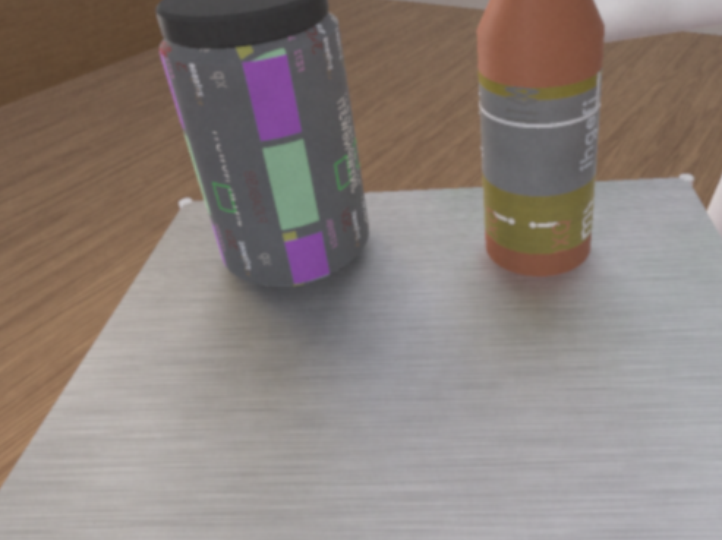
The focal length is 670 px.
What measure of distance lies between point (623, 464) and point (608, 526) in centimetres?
2.7

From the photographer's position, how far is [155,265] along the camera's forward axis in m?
0.410

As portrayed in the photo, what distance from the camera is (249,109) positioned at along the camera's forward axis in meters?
0.305

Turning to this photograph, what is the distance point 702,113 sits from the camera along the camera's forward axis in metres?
2.554

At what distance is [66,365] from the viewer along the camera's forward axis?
6.188ft

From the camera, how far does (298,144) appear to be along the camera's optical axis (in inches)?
12.62

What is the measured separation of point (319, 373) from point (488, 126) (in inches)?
5.65

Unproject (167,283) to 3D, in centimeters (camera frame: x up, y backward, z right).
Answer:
(-0.6, -39.4, -10.9)

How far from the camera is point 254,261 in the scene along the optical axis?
1.186ft

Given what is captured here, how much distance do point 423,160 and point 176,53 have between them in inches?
89.71

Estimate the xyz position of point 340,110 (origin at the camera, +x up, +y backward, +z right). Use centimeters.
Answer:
(8.1, -33.2, -1.0)

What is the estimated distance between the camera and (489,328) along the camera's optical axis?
1.072 feet

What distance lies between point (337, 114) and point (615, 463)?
20.2 cm

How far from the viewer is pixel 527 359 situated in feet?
1.008

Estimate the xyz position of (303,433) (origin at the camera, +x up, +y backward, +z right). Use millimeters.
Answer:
(-69, -294, -24)

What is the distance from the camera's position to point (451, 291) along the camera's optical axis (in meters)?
0.353
